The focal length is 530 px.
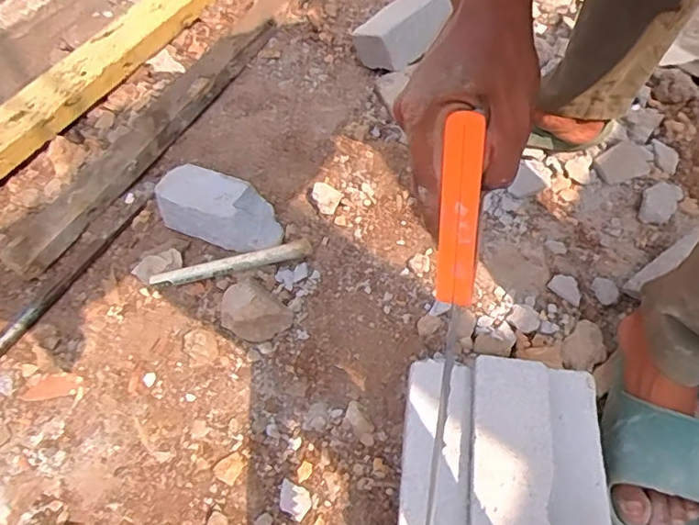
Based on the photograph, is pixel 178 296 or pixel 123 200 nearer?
pixel 178 296

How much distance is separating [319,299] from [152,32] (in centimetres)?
68.9

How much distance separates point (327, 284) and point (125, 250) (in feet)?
1.077

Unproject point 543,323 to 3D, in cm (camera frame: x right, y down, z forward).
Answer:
(25.4, 8.0, 69.7)

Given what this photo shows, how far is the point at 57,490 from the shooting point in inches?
24.82

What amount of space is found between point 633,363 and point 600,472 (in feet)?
0.461

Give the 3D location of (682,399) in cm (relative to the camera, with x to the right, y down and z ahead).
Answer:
(36.0, 14.8, 57.5)

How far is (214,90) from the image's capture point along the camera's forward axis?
987 millimetres

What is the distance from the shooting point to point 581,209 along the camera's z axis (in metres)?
0.801

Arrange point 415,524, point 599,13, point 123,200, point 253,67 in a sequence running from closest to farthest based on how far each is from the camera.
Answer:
point 415,524 < point 599,13 < point 123,200 < point 253,67

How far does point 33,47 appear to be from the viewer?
106.1 cm

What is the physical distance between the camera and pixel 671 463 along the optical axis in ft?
1.793

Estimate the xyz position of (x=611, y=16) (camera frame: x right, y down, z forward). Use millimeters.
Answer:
(301, -282, 611)

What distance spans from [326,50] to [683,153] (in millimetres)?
656

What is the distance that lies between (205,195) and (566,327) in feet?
1.740

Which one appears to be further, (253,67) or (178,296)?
(253,67)

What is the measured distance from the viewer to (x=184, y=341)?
717mm

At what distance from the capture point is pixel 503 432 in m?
0.532

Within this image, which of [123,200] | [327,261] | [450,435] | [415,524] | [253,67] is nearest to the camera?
[415,524]

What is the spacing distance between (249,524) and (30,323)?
41.9 cm

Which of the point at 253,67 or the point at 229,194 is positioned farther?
the point at 253,67

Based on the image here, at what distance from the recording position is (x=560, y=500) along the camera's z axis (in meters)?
0.515

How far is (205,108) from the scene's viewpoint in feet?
3.212
